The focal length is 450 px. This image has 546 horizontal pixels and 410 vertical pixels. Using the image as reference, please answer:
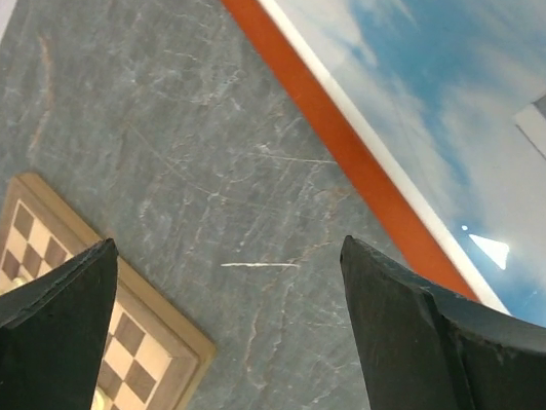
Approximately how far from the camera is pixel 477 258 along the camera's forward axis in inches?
10.64

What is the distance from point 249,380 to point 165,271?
11.7 cm

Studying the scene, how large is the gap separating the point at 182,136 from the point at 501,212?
0.238 meters

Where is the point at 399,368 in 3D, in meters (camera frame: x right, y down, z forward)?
(0.029, 0.037, 0.105)

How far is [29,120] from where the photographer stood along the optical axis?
46.3 cm

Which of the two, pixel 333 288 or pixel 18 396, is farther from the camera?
pixel 333 288

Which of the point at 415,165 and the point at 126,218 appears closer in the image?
the point at 415,165

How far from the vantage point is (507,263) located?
0.264 metres

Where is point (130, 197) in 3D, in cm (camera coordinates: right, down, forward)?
(-13.2, -0.7, 40.3)

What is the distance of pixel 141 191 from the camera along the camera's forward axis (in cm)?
39.5

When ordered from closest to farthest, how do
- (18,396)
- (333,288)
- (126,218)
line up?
(18,396) < (333,288) < (126,218)

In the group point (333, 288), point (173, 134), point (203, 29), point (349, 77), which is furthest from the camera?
point (173, 134)

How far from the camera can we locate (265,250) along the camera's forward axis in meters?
0.341

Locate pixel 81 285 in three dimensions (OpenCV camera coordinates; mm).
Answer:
(-48, 20, 108)

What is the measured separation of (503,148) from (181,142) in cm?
23.4

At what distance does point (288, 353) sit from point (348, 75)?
0.678ft

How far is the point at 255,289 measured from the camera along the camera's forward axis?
35.0 centimetres

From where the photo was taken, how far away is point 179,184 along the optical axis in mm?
373

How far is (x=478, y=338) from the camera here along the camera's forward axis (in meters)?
0.076

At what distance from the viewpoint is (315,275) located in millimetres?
324

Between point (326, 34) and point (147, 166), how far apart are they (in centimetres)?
19.2

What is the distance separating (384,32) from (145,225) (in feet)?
0.834

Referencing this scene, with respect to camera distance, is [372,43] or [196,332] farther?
[196,332]
